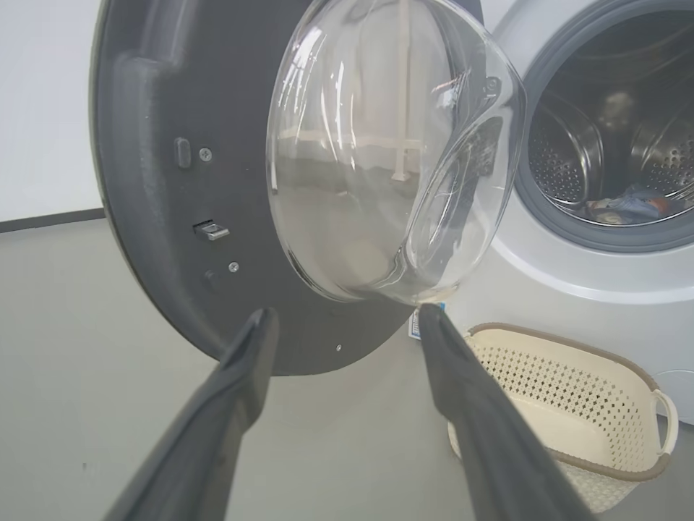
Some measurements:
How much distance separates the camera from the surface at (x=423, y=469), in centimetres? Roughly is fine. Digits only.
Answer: 52
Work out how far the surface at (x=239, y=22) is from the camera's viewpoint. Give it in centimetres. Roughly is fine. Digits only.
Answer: 19
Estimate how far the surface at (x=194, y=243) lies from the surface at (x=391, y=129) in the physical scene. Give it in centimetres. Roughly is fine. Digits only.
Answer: 15
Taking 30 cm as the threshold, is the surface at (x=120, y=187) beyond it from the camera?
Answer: No
